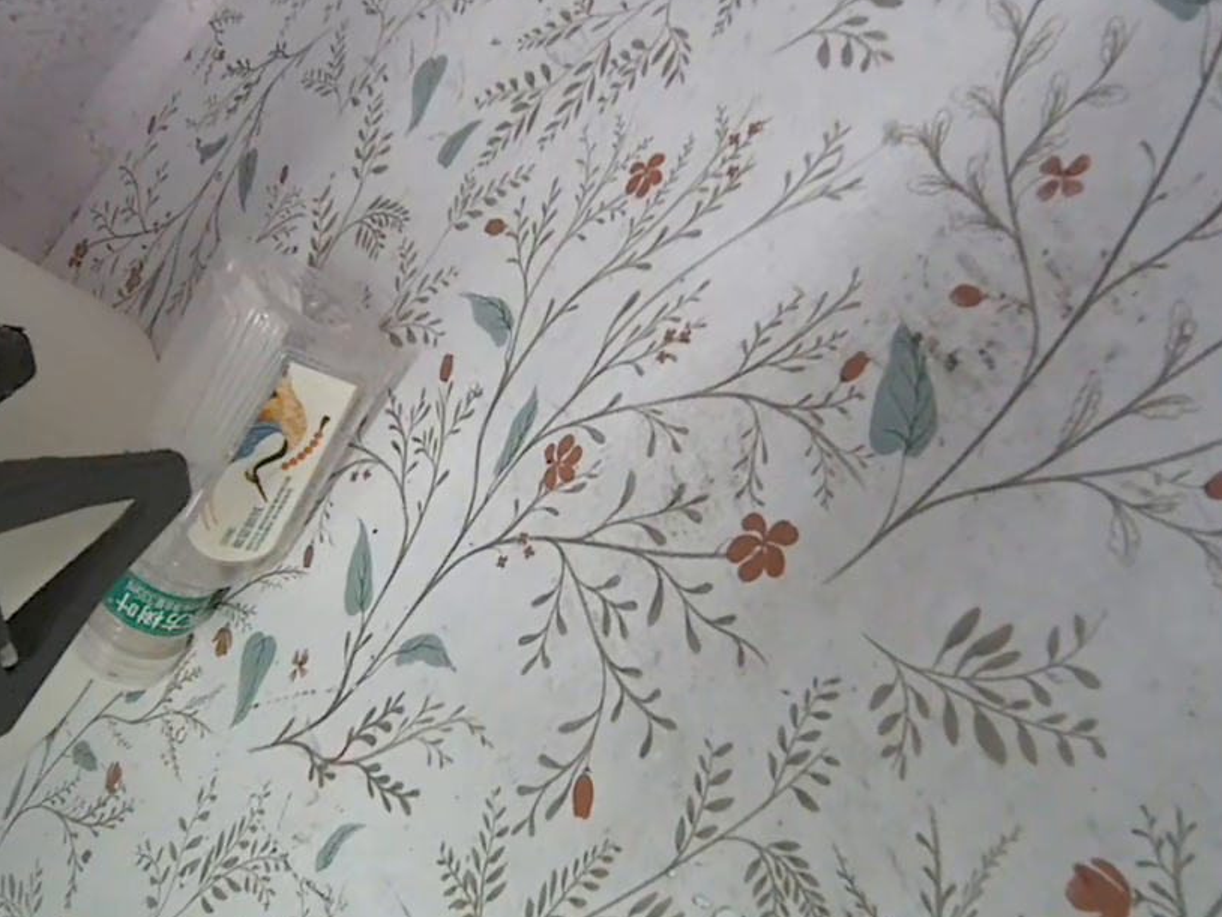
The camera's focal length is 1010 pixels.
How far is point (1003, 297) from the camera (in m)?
0.24
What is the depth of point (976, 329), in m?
0.24
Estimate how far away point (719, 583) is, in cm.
26.6
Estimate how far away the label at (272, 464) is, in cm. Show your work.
True size ≈ 7.4 cm
Edge pixels: (218, 560), (325, 373)
Apparent size = √((325 − 218)² + (560 − 373)²) = 215 px
Depth = focal length × true size ÷ apparent size = 1010 × 7.4 ÷ 215 = 34.8 cm
